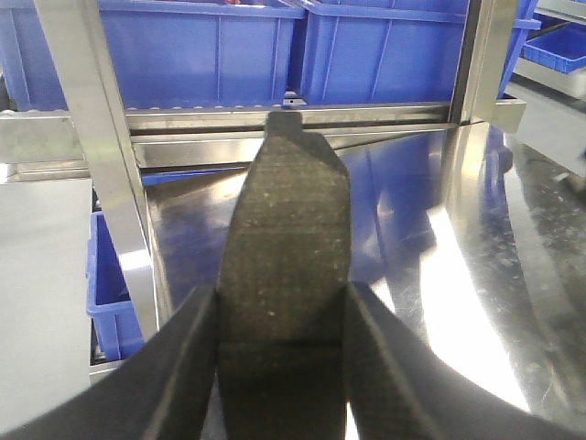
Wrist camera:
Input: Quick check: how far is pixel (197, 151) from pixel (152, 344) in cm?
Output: 60.9cm
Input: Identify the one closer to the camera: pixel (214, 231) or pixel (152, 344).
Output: Pixel (152, 344)
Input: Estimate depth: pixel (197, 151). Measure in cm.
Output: 68.1cm
